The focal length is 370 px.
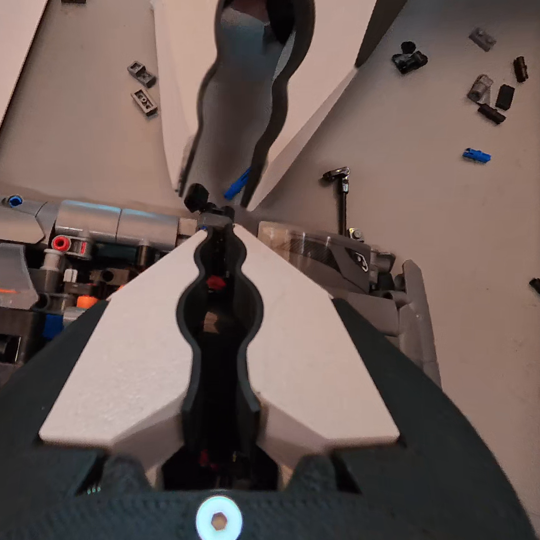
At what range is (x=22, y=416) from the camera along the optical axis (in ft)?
0.200

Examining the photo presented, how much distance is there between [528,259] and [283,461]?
226 mm

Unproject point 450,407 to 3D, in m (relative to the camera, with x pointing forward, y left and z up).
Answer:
(0.074, -0.032, -0.026)

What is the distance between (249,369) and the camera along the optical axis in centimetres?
7.6

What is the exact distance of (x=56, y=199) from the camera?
185 mm

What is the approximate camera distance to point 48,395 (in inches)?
2.57

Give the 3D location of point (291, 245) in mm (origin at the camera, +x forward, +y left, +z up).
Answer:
(154, -7, 10)

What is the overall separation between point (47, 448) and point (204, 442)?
8.7 cm

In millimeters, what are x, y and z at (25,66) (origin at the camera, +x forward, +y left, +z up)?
(196, 145, 120)

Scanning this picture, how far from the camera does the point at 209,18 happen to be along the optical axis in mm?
117

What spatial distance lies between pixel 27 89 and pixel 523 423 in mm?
331

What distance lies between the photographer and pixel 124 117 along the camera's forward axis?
0.203m

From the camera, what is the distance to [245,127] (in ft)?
0.714

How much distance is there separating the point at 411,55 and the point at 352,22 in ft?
0.464

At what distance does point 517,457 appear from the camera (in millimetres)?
212

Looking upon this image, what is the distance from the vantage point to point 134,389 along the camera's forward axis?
68 millimetres
